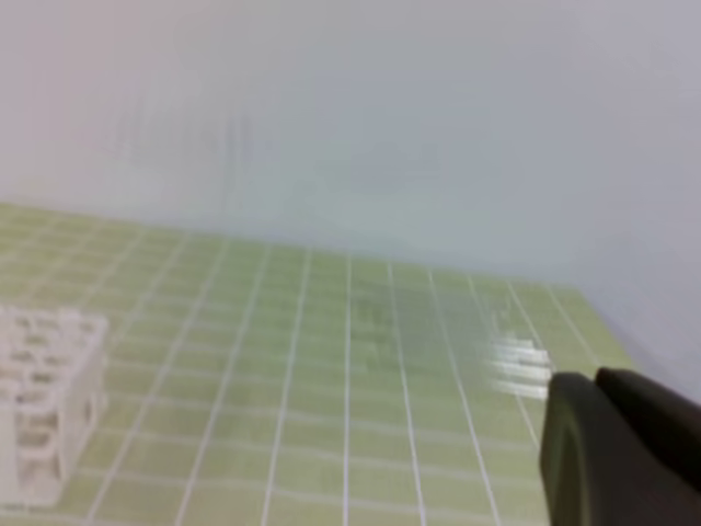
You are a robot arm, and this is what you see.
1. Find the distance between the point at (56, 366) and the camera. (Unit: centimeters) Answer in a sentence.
The z-distance from the camera to the point at (56, 366) is 37.3 centimeters.
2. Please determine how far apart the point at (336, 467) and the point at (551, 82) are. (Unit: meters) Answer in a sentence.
The distance of the point at (336, 467) from the point at (551, 82) is about 0.468 meters.
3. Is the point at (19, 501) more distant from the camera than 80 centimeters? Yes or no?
no
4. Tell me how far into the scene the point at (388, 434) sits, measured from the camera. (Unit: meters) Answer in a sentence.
The z-distance from the camera to the point at (388, 434) is 0.471 meters.
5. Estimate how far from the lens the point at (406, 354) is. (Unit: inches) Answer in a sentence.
The z-distance from the camera to the point at (406, 354) is 22.8 inches.
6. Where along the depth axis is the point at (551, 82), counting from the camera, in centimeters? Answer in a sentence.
The depth of the point at (551, 82) is 68.8 centimeters.
